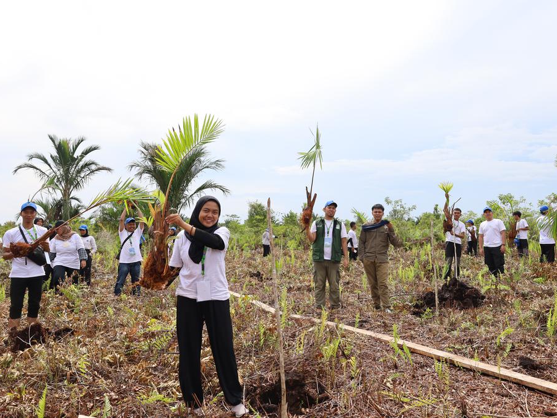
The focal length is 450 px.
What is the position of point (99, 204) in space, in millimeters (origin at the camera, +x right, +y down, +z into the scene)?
(-1781, -43, 4681)

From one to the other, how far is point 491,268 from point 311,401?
6.32 meters

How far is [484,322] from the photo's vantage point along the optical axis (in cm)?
568

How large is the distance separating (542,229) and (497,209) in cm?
738

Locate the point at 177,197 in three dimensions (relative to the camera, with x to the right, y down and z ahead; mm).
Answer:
(-3082, -358, 14161)

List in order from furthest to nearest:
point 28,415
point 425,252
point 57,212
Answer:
point 57,212 → point 425,252 → point 28,415

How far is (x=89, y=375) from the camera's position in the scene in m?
4.03

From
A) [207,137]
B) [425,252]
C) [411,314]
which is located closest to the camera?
[207,137]

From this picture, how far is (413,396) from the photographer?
360 centimetres

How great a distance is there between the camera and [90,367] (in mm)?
4197

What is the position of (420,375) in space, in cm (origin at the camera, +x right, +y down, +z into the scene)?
(132, 155, 414)

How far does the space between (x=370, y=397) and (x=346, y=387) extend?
0.84ft

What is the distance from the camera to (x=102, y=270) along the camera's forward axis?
11.3m

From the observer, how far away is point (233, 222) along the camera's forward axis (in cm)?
2115

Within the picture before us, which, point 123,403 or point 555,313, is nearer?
point 123,403

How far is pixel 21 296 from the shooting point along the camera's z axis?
213 inches

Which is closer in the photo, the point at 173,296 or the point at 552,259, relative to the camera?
the point at 173,296

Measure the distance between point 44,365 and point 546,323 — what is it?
5.34 meters

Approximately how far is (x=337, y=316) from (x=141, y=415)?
3774mm

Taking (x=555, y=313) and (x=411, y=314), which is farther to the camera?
(x=411, y=314)

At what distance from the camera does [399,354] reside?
4.68 metres

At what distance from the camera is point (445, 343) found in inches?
200

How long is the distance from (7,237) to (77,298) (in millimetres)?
1915
